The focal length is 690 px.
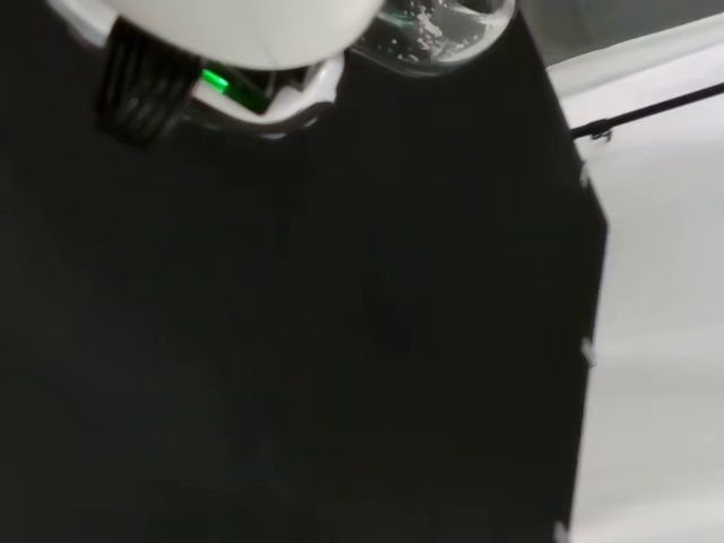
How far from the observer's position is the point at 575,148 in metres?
0.985

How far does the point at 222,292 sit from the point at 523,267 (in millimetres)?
457

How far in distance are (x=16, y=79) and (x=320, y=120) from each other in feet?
0.739

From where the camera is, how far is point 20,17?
0.323m

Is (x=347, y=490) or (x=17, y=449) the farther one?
(x=347, y=490)

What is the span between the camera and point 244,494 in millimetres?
399

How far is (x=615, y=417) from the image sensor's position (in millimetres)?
838

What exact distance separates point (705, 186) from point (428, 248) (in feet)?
1.958

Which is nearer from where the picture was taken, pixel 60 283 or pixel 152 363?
pixel 60 283

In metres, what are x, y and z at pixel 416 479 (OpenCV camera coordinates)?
(0.040, 0.163, 0.545)

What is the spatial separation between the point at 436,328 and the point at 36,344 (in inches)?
14.08

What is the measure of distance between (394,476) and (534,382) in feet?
0.956

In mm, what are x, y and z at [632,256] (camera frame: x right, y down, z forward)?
(380, -23, 987)

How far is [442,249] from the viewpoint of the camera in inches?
24.86

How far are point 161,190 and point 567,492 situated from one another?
61.3cm

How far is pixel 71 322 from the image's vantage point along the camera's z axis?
1.069 ft

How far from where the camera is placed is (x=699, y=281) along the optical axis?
0.904 meters

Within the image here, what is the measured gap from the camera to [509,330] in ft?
2.379

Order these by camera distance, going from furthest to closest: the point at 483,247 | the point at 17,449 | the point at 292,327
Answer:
the point at 483,247 > the point at 292,327 > the point at 17,449

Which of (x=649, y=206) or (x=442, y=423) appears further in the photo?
(x=649, y=206)

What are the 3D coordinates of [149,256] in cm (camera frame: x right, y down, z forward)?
(-11.4, -0.9, 36.6)

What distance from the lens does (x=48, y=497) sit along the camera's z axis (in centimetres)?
30.6

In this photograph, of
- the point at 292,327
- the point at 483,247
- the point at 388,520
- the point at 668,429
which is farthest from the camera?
the point at 668,429
